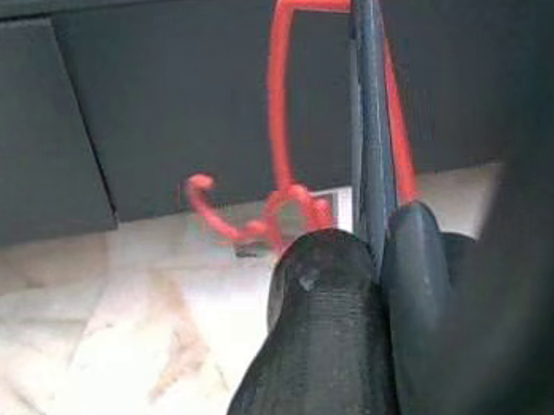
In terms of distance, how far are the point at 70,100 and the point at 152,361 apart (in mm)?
431

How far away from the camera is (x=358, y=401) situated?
0.074 meters

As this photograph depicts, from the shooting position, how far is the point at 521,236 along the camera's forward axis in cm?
7.2

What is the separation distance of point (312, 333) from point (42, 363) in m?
1.054

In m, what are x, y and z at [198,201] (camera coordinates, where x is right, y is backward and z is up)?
(-0.107, -0.911, 0.008)

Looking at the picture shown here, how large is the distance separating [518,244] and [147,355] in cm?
100.9

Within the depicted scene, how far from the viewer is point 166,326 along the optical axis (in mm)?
1067

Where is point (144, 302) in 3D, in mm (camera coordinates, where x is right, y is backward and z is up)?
(-220, -1109, -160)

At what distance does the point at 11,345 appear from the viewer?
106.8 centimetres

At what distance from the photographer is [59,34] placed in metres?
0.734

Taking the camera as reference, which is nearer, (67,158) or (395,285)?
(395,285)

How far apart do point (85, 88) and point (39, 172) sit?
0.139 meters

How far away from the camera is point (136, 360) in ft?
3.365

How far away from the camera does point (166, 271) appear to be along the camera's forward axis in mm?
1156

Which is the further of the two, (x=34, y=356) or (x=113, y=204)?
(x=34, y=356)

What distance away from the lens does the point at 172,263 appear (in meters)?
1.168

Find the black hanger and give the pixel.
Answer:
(365, 88)

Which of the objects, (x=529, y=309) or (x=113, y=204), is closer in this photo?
(x=529, y=309)

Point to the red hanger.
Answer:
[277,77]
